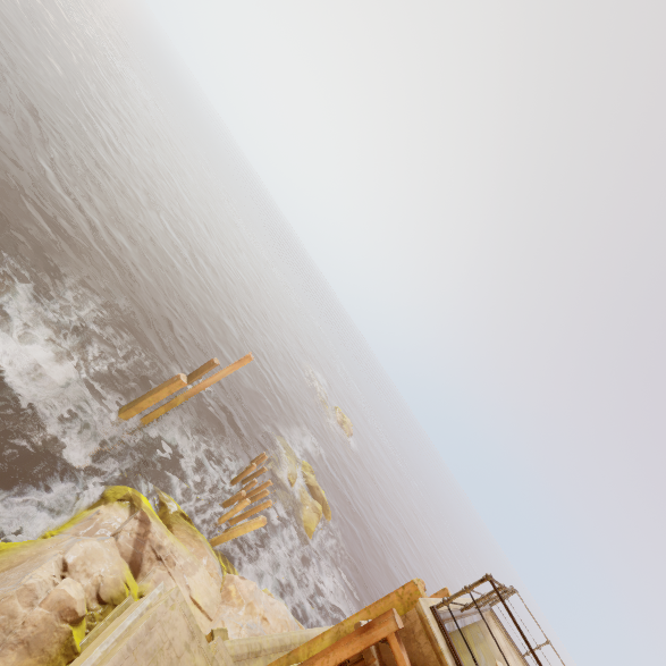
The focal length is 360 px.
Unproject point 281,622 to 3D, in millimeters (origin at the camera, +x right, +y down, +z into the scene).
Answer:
(-1683, 9428, 11835)

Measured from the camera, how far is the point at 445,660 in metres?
4.70

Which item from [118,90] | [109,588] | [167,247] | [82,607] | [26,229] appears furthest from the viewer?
[118,90]

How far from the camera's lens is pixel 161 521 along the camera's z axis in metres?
11.8

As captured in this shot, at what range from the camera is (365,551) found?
31.8m

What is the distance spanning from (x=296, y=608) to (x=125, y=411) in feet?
43.2

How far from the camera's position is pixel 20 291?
545 inches

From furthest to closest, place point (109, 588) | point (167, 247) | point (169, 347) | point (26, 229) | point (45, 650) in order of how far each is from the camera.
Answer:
point (167, 247), point (169, 347), point (26, 229), point (109, 588), point (45, 650)

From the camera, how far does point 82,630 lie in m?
7.36

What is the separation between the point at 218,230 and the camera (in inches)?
2223

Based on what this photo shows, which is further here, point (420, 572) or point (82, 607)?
point (420, 572)

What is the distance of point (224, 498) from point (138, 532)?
8451 mm

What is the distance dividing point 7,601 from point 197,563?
5.99 metres

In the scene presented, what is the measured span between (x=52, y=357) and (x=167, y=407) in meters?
4.28

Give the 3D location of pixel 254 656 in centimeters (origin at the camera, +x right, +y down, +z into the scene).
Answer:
(-205, 840, 943)

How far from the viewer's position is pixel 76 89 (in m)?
34.8

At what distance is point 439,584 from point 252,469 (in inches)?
1877

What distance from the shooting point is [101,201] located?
83.3 feet

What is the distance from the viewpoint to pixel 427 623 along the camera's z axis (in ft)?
16.4

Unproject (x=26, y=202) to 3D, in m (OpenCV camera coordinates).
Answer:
(-14.96, -6.37, 17.80)

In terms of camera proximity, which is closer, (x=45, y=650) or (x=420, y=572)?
(x=45, y=650)

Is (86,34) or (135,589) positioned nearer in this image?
(135,589)

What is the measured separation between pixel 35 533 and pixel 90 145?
31237mm
